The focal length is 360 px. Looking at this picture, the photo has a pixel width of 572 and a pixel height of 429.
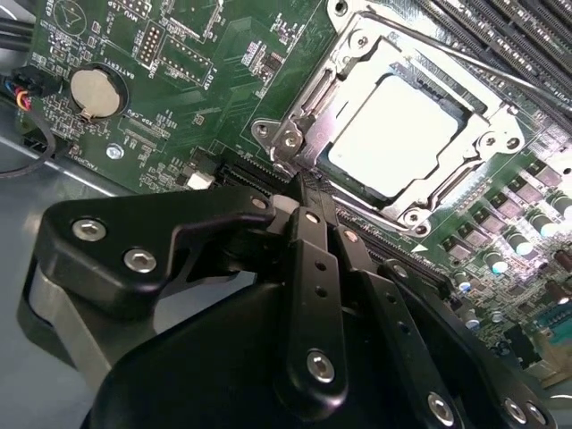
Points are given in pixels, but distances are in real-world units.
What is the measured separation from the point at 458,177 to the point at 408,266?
0.05m

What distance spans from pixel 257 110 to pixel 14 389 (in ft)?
0.88

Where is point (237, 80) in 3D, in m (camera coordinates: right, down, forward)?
(-0.019, -0.054, 0.145)

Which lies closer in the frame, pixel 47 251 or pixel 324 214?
pixel 47 251

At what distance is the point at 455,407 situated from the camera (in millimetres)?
67

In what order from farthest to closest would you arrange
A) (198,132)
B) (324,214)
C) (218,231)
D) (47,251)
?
1. (198,132)
2. (324,214)
3. (218,231)
4. (47,251)

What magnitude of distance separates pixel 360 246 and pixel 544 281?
14.1 centimetres

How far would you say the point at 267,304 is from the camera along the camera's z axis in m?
0.08

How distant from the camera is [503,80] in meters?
0.14

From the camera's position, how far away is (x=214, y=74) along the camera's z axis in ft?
0.47

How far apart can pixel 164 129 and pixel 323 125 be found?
0.232ft

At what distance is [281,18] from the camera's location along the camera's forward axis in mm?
132

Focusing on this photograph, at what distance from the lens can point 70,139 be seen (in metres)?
0.16

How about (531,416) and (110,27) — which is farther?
(110,27)

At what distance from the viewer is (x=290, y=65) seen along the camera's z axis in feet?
0.46

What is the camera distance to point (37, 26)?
0.14m

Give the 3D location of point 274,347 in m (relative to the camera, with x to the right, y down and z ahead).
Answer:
(-0.002, 0.026, 0.070)

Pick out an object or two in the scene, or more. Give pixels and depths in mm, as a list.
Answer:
- cpu cover (313, 121): 147 mm
- green motherboard (197, 54): 140 mm
- coin battery (94, 92): 143 mm
- thin metal locking lever (447, 49): 134 mm
